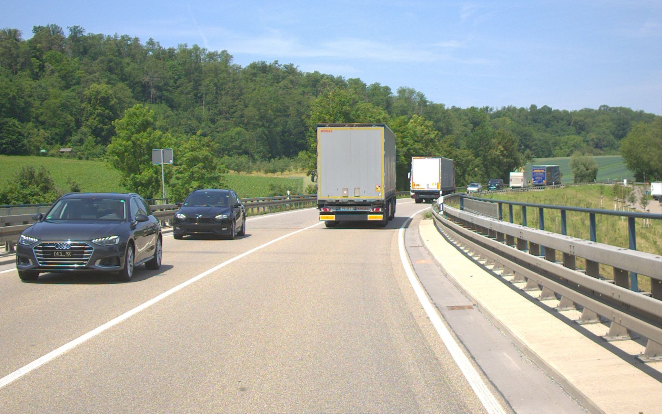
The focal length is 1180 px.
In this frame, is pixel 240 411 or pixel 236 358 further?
pixel 236 358

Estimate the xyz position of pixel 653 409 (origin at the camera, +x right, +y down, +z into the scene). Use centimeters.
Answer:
(213, 135, 776)

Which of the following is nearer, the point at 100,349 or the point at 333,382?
the point at 333,382

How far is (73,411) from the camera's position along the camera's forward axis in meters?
8.14

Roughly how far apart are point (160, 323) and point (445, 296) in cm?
518

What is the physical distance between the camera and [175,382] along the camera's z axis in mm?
9463

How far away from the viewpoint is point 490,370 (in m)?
10.2

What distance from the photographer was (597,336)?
11370 mm

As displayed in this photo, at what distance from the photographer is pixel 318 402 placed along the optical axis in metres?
8.55

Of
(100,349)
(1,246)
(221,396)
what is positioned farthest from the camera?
(1,246)

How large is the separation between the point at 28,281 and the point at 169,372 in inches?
396

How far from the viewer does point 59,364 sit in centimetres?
1038

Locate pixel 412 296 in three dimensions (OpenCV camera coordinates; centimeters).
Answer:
(122, 135, 1722)

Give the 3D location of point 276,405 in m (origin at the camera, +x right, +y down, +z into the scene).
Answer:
(-0.37, 1.44, 8.44)

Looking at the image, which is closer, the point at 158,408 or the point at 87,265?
the point at 158,408

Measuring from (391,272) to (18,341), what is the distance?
36.2 feet

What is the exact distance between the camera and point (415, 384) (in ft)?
30.9

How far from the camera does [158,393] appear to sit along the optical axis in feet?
29.2

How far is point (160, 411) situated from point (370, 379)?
215 centimetres

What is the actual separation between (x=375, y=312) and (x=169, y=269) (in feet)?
26.9

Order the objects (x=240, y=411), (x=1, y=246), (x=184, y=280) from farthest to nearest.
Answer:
(x=1, y=246) → (x=184, y=280) → (x=240, y=411)

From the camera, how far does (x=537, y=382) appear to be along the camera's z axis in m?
9.53

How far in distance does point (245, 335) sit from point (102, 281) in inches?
290
